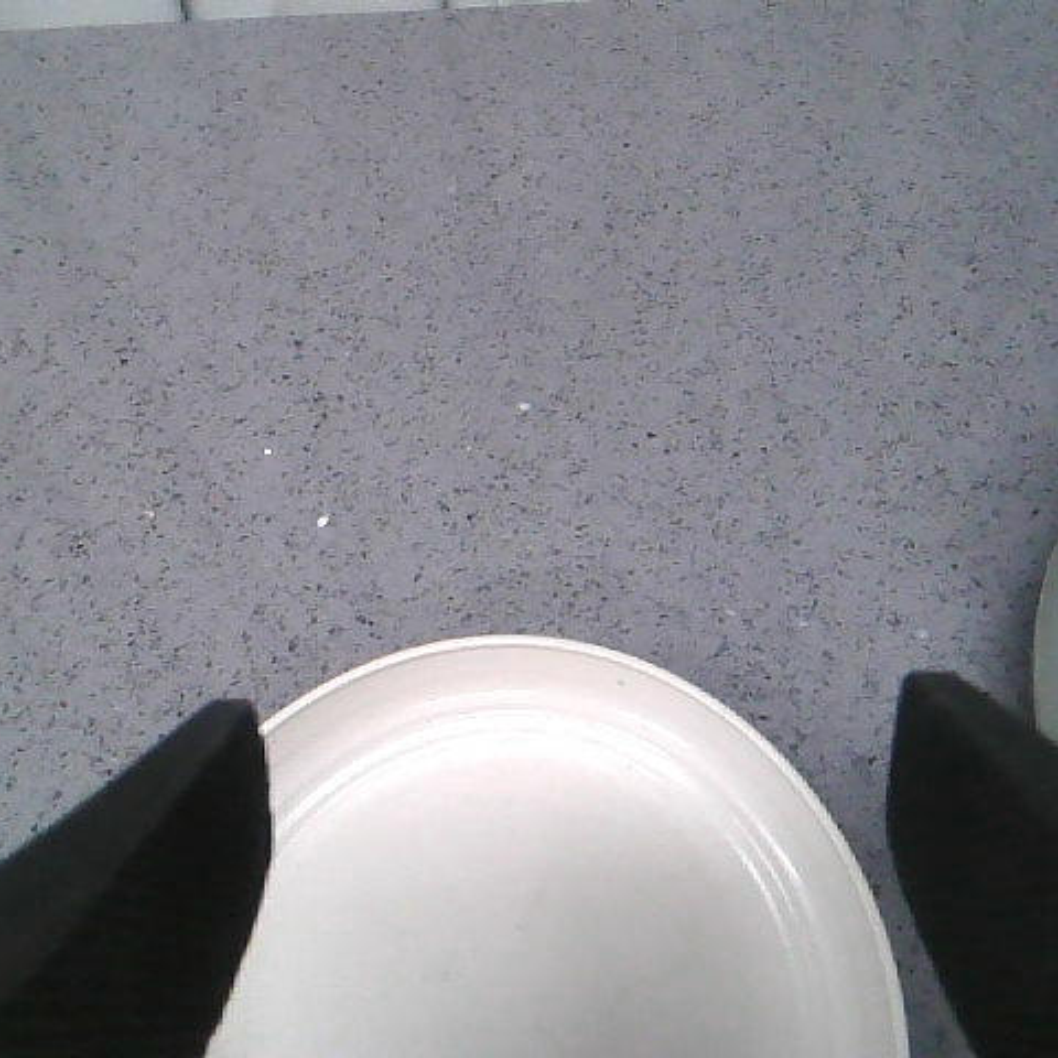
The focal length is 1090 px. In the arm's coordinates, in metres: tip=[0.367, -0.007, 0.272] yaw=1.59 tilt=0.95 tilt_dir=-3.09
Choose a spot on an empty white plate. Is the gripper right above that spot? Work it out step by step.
Empty white plate: at (558, 884)
Where the gripper would land: (587, 1009)
Offset right in the picture: about -0.007 m
Offset up in the picture: about 0.031 m
Picture right, in the arm's axes = (cos(yaw), sin(yaw)) = (cos(1.59), sin(1.59)) = (-0.019, 1.000)
Picture up, in the arm's axes = (-sin(yaw), cos(yaw)) = (-1.000, -0.019)
Move = offset right * picture right + offset up * picture up = -0.007 * (-0.019, 1.000) + 0.031 * (-1.000, -0.019) = (-0.031, -0.008) m
New position = tip + move = (0.367, -0.007) + (-0.031, -0.008) = (0.336, -0.015) m
Distance to move = sqrt((-0.031)^2 + (-0.008)^2) = 0.032 m
Lined up (within 0.02 m)? 0.032 >= 0.02, so no
